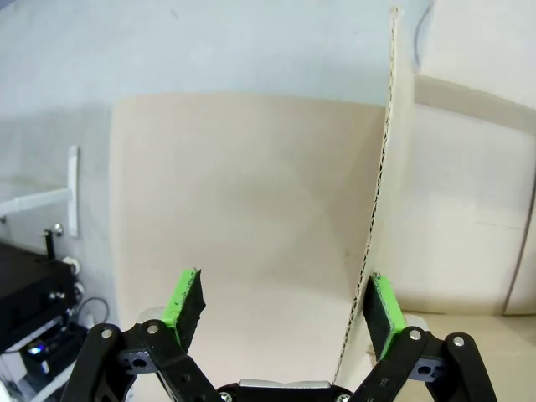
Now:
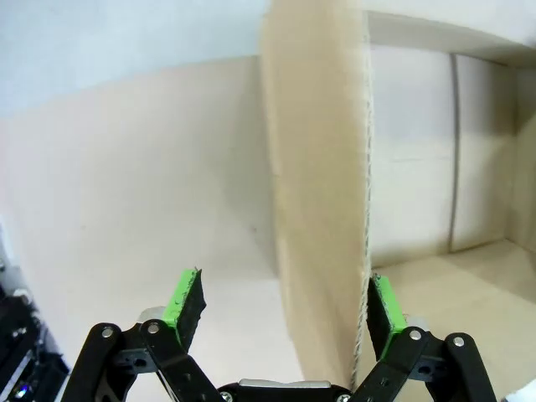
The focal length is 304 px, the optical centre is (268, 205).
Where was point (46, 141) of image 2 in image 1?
[179, 130]
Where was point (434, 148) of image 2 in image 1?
[509, 217]
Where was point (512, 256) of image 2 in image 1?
out of view
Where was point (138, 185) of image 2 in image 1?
[257, 191]
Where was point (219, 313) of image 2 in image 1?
[292, 323]
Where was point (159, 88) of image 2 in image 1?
[297, 114]
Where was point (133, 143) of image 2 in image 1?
[263, 154]
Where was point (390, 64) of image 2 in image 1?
[487, 137]
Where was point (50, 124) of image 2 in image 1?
[188, 116]
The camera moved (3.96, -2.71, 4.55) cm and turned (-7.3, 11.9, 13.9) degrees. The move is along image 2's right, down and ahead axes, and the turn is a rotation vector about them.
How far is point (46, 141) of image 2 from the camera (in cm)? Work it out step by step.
Same point in image 1: (179, 130)
Lens distortion: too large to triangulate
Estimated depth ≈ 26.2 cm
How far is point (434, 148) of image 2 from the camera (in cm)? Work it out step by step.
Same point in image 1: (509, 217)
Lens distortion: too large to triangulate
Estimated depth ≈ 30.4 cm
